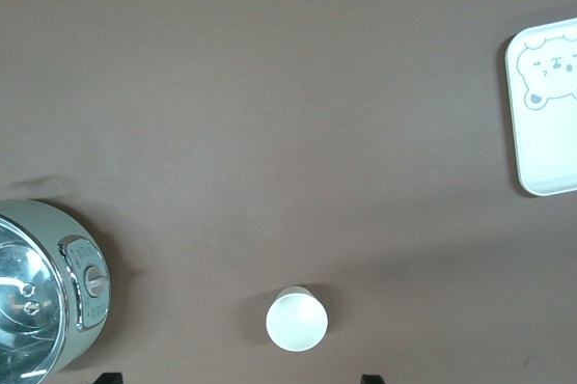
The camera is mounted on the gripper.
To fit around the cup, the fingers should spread 0.08 metres.
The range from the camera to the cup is 0.50 metres.
